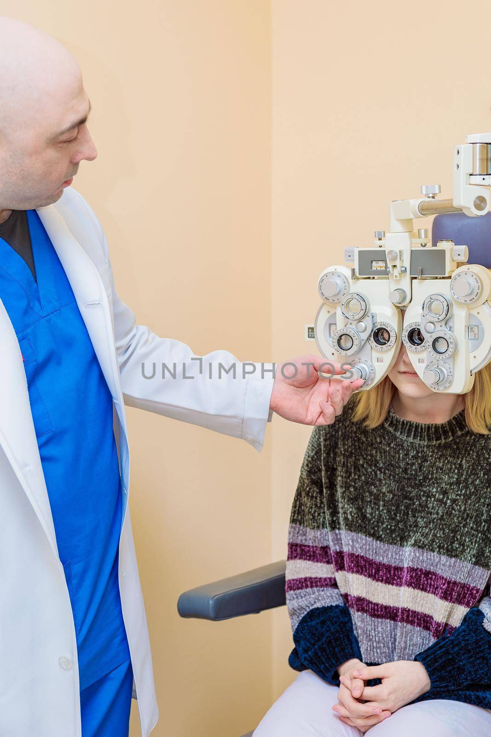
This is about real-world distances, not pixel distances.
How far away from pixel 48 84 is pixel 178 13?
915 millimetres

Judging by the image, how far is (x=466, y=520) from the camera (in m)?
1.32

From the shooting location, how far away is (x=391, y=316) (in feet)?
4.02

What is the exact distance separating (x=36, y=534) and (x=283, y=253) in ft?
4.17

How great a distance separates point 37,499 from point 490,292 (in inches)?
29.3

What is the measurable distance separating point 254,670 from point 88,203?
150 cm

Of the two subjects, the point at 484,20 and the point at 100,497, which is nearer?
the point at 100,497

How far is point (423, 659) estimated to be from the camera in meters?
1.28

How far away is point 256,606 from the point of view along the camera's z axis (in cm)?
148

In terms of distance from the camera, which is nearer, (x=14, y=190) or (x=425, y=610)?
(x=14, y=190)

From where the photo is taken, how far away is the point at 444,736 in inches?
46.0

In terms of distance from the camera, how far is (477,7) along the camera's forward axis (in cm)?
156

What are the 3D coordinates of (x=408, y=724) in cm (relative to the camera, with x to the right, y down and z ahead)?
(27, 59, 120)

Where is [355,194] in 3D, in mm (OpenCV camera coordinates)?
(282, -446, 1860)

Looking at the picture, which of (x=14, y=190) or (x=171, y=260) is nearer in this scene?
(x=14, y=190)

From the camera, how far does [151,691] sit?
1.31 meters

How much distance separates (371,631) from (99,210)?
1073 millimetres

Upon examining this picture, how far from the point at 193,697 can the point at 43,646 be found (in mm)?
1077

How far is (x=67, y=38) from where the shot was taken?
1.56 m

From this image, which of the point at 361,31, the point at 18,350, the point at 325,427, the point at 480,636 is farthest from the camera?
the point at 361,31

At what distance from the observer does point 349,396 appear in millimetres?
1273

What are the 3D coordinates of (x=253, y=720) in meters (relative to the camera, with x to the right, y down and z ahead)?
(0.03, 1.08, 2.23)

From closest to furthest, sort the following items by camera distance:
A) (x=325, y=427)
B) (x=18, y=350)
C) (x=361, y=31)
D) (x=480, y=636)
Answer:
(x=18, y=350) → (x=480, y=636) → (x=325, y=427) → (x=361, y=31)
